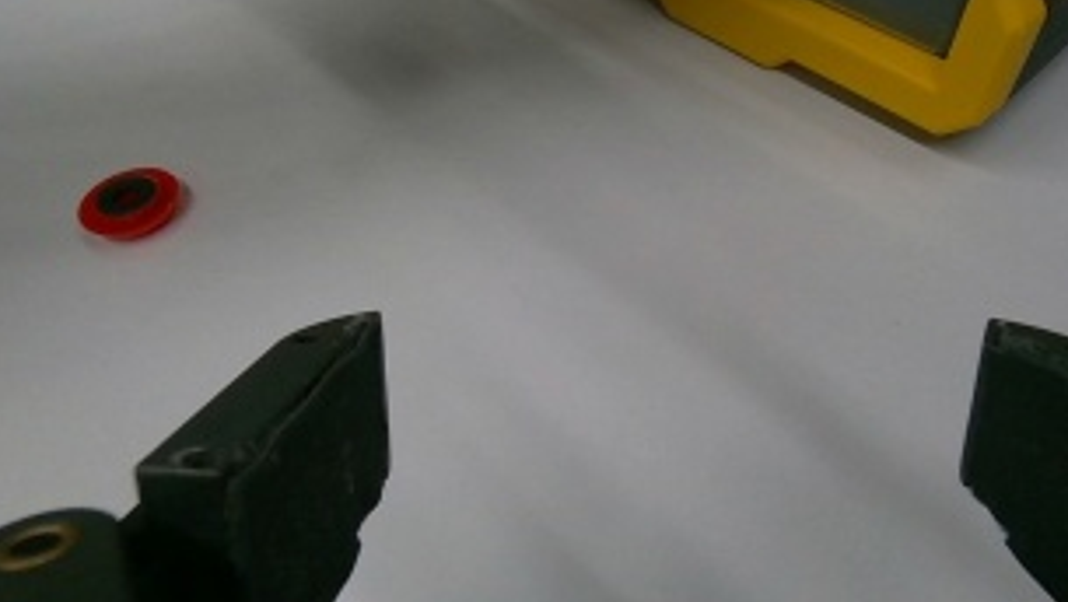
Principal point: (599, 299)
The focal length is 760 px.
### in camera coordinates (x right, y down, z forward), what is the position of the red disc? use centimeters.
(-14.5, -2.9, 23.4)

